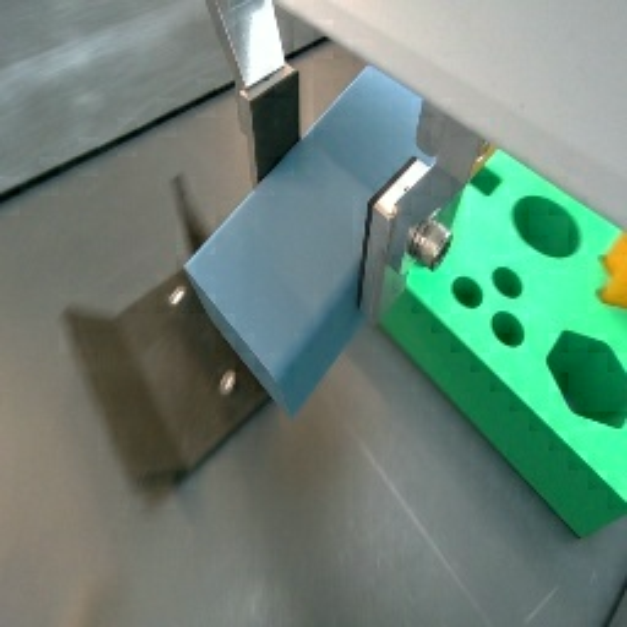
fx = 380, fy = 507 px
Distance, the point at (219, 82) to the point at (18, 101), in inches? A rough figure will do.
around 8 in
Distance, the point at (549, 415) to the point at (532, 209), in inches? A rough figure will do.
around 6 in
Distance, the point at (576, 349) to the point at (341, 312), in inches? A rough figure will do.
around 8 in
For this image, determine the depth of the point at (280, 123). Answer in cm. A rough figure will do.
around 15 cm
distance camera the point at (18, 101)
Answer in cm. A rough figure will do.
around 37 cm
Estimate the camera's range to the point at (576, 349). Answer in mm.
around 261 mm
